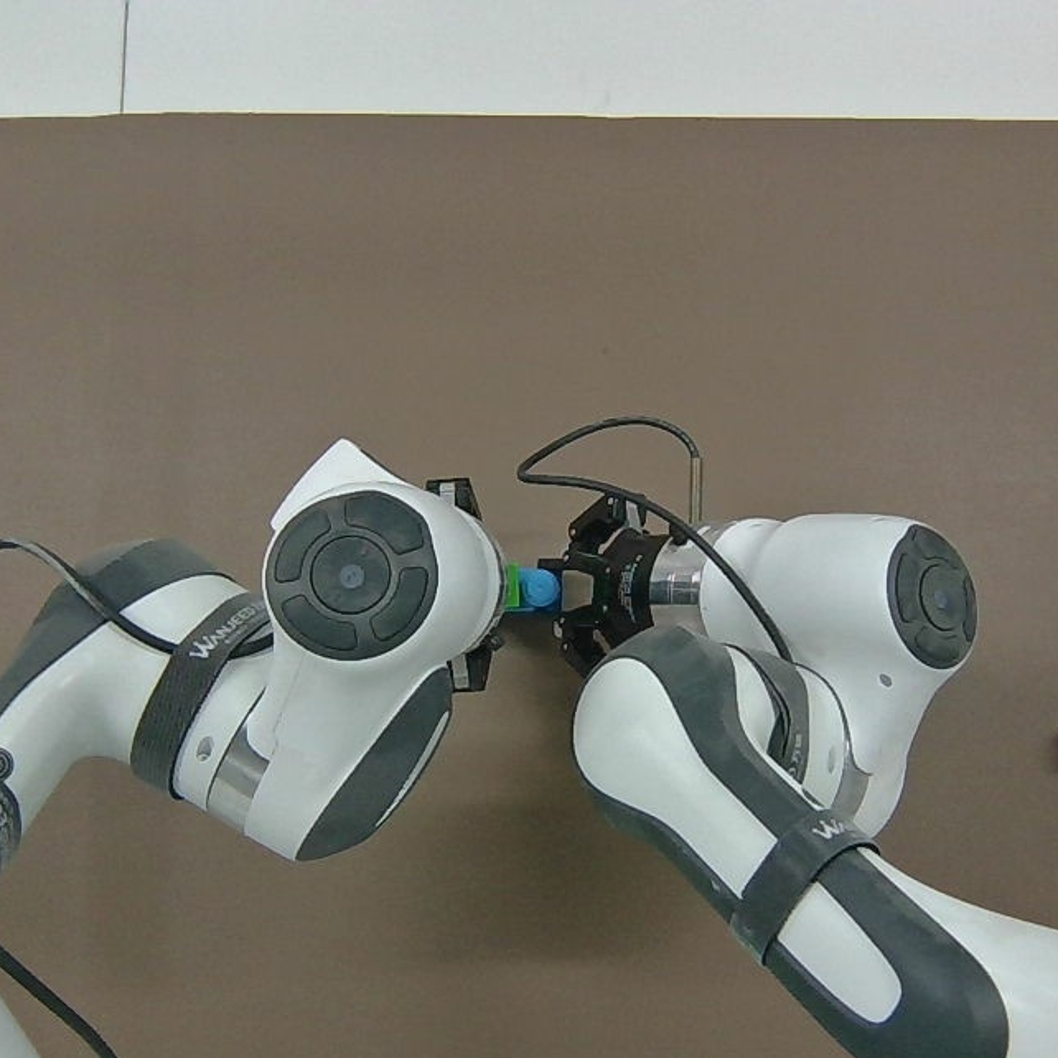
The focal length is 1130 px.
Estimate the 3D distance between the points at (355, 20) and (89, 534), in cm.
46.4
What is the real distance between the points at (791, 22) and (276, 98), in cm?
42.1
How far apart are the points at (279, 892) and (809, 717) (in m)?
0.478
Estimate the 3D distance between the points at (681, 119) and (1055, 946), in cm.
70.7
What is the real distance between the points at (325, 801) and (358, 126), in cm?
62.3
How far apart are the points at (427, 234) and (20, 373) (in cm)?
33.4
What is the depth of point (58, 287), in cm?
88.3
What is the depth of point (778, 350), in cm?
88.3
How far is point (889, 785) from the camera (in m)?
0.565
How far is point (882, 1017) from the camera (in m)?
0.410
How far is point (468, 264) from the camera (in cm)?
88.9
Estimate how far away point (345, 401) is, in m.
0.878
